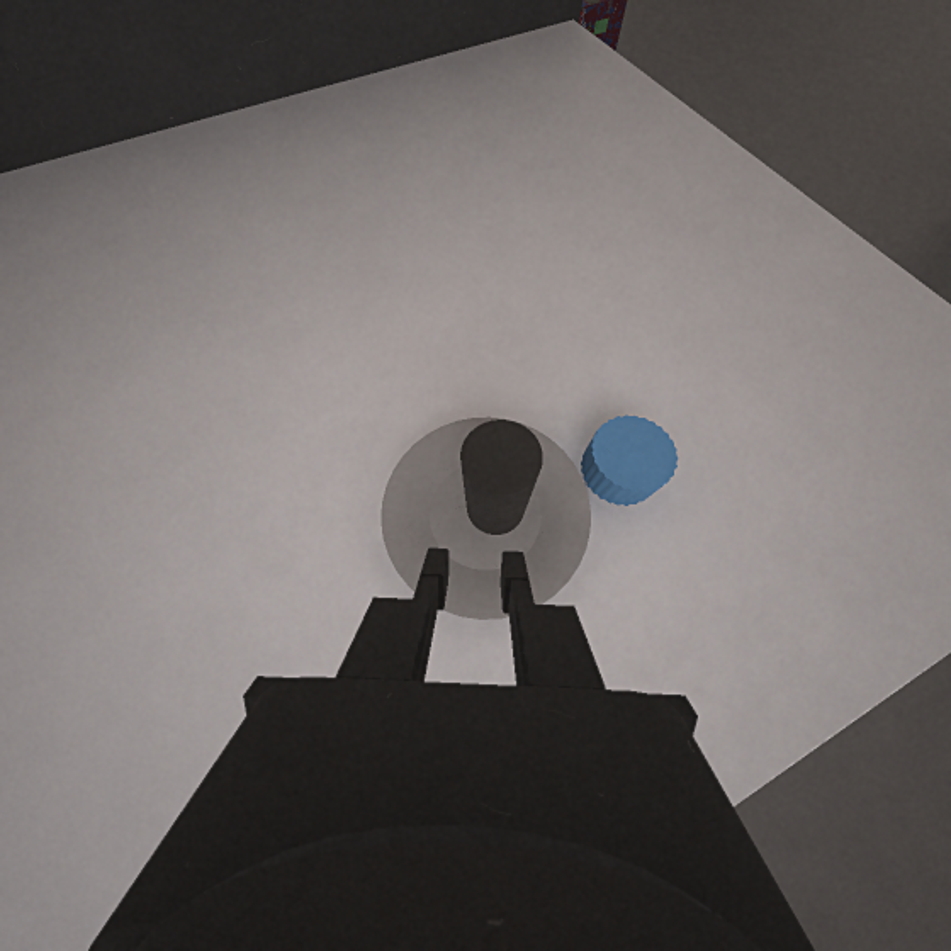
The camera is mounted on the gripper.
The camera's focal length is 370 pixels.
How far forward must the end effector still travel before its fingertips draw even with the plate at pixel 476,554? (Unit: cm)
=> 11.0
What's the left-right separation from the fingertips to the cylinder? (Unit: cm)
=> right 1.2
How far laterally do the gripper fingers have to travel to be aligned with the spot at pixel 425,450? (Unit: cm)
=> left 4.1
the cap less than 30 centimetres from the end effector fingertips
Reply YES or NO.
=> YES
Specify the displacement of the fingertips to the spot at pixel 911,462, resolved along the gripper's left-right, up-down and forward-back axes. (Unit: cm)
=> right 33.7; up 0.3; forward 15.9
